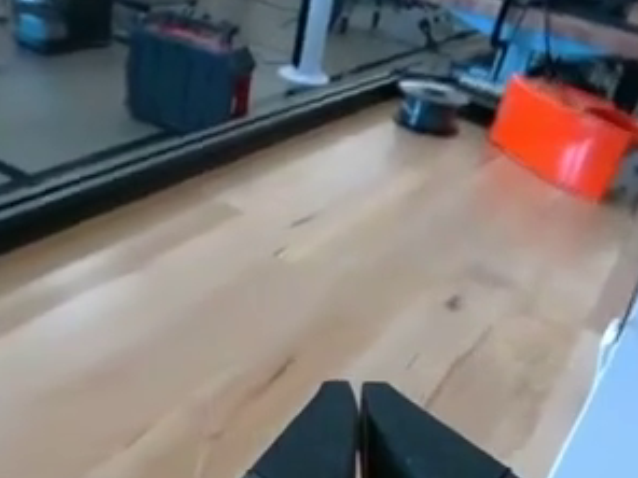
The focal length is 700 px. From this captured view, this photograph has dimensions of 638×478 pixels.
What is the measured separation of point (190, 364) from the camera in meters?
0.32

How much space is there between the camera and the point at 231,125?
1.850 feet

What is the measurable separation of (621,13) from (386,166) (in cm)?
194.6

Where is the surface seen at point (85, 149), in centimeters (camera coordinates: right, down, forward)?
(-98.1, -37.2, 292.0)

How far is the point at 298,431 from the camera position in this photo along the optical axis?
0.271ft

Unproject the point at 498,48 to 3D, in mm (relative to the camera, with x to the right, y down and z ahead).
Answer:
(536, -567, 2158)

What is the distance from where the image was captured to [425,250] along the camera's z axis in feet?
1.55

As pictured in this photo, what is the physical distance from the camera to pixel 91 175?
1.450 ft

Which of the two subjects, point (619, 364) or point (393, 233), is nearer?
point (619, 364)

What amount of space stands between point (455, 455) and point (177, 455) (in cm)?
21.9

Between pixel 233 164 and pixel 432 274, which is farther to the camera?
pixel 233 164

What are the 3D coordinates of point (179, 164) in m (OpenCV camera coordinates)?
(-0.099, -0.052, 0.495)

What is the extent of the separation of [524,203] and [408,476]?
53.4cm

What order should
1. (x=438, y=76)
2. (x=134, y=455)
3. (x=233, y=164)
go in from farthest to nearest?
(x=438, y=76), (x=233, y=164), (x=134, y=455)

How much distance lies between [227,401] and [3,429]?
0.306 feet

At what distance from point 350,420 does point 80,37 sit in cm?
434.5

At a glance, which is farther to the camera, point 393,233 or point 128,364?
point 393,233

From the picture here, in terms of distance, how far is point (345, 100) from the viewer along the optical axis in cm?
69.3

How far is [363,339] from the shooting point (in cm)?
36.9

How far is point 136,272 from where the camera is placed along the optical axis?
0.39 m

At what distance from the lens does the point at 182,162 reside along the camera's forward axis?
498 millimetres

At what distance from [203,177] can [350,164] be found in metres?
0.13

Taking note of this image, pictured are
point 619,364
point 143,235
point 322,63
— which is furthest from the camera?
point 322,63
